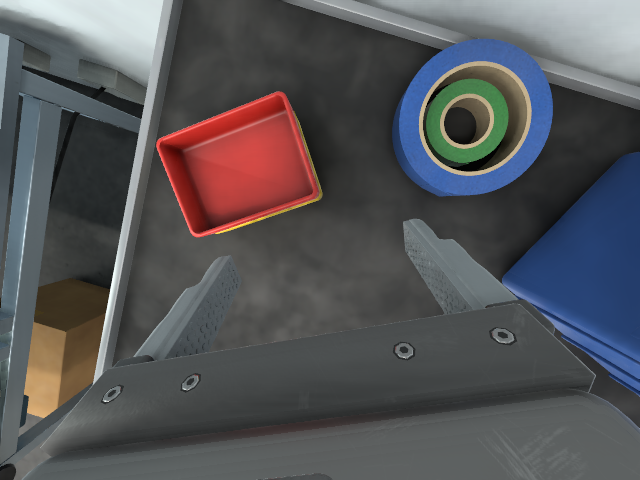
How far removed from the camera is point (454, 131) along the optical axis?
0.22m

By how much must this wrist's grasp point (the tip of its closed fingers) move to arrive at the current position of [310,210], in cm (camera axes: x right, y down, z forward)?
(-0.8, -3.5, 8.2)

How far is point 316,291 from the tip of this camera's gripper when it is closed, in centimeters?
10.3

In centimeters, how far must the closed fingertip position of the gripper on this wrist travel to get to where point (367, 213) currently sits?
9.7

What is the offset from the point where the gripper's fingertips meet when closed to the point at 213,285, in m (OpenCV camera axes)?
(-0.052, 0.015, -0.026)

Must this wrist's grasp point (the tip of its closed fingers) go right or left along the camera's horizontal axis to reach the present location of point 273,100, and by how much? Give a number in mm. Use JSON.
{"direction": "left", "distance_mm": 31}

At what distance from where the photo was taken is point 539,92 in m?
0.19

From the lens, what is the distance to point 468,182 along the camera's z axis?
198mm

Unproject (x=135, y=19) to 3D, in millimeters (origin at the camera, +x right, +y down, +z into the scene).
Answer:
(-258, -308, 352)

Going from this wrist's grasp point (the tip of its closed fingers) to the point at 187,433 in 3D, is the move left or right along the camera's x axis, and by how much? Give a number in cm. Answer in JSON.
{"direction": "left", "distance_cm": 2.5}

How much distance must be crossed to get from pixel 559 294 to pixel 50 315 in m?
1.49

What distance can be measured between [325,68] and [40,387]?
4.935ft

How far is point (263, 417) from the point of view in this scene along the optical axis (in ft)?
0.16

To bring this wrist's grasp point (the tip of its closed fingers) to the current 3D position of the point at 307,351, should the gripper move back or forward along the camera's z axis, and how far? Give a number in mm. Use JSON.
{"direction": "back", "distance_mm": 92}

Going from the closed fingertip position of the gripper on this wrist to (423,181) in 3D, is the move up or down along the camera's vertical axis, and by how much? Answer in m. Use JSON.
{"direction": "up", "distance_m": 0.055}

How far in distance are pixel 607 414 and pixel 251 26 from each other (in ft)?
0.96

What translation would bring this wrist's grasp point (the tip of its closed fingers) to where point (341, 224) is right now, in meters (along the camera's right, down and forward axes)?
(0.021, -0.022, 0.082)

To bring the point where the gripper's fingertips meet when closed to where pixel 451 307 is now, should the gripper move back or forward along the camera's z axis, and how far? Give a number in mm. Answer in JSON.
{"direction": "back", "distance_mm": 59}

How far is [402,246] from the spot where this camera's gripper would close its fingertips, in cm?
11.3

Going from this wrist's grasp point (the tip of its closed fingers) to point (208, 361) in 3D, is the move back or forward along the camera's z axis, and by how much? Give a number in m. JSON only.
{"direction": "back", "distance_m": 0.088}
